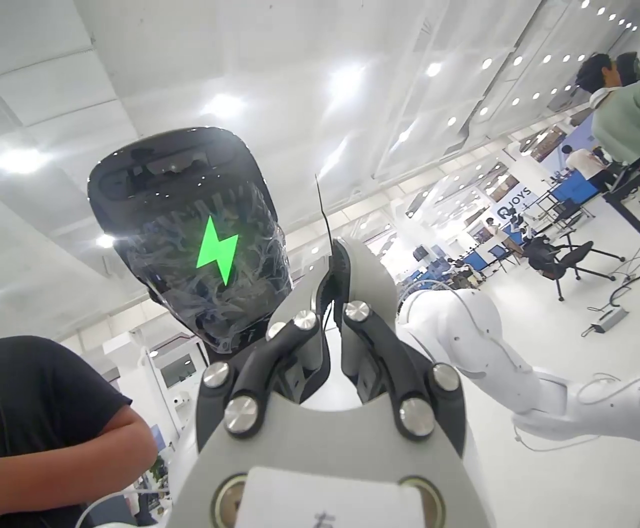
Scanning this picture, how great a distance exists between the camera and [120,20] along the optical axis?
194.9 centimetres

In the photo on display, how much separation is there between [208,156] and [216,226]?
0.203ft

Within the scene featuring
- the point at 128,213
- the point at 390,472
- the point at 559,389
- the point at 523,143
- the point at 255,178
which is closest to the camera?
the point at 390,472

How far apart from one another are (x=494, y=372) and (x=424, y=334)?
0.135 meters

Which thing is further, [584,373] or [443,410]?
[584,373]

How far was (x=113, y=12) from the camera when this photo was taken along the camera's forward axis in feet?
6.149

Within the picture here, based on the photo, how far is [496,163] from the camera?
5.382 m

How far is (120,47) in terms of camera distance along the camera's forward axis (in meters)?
2.093

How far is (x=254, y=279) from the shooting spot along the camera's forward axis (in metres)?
0.230

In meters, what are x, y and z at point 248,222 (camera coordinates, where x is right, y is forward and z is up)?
(-0.073, 0.226, 0.027)

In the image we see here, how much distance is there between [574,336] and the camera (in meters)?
2.085

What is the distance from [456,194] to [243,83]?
5.017 m

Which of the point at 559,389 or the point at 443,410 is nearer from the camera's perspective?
the point at 443,410

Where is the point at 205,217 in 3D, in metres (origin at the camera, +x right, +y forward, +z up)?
(-0.107, 0.207, 0.029)

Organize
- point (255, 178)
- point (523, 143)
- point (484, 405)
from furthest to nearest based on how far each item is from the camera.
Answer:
point (523, 143)
point (484, 405)
point (255, 178)

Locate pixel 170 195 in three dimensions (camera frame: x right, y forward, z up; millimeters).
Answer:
(-132, 195, 46)

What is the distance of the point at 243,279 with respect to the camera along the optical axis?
224 millimetres

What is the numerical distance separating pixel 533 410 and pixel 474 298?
27.8cm

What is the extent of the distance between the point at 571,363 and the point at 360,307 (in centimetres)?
280.9

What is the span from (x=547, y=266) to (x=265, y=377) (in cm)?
432.8

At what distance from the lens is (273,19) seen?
8.066ft

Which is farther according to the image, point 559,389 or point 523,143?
point 523,143

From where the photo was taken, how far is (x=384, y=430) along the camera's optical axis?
2.17 inches
